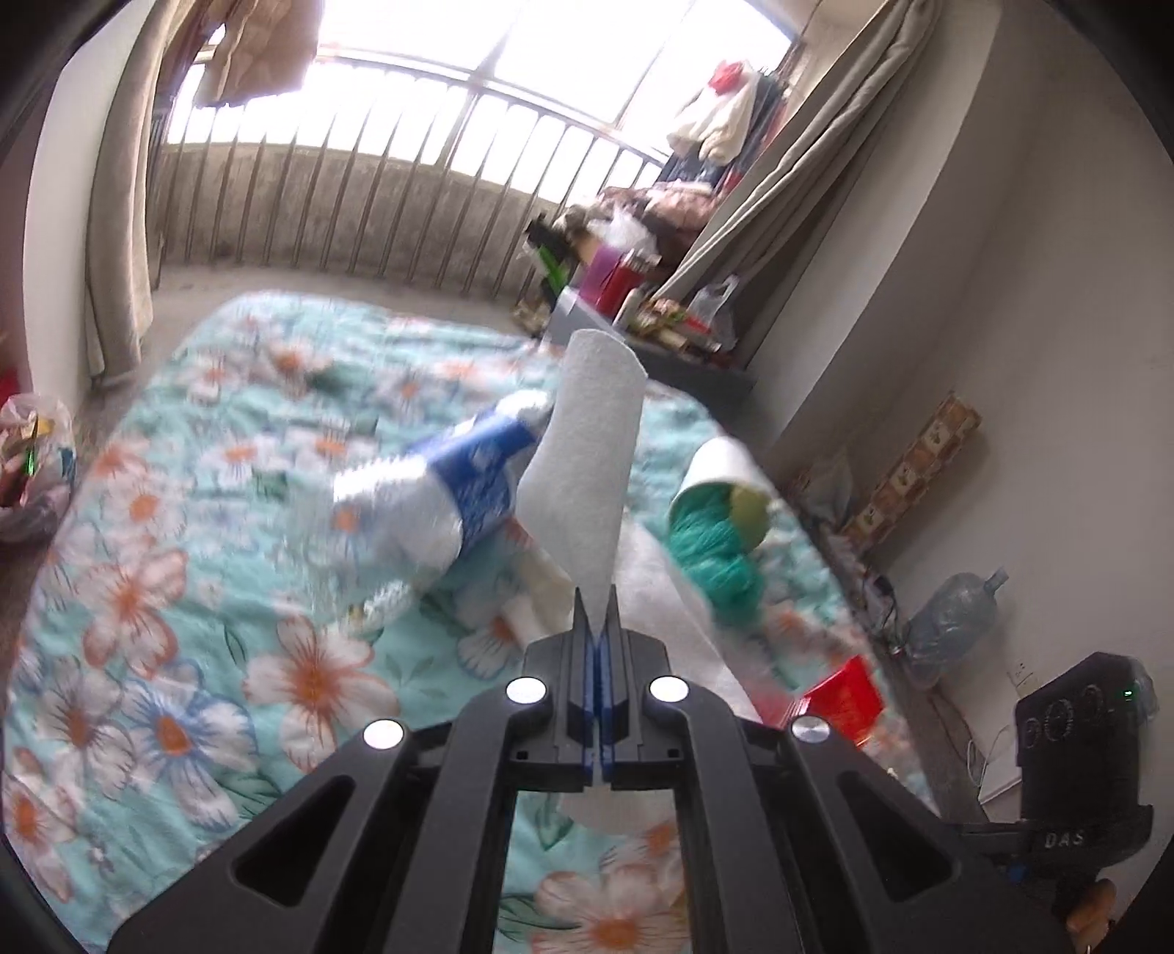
does moving the blue label to the white paper towel at pixel (x=588, y=448) mean bringing it closer to the camera or farther from the camera? closer
width of the white paper towel at pixel (x=588, y=448) less than 20 millimetres? no
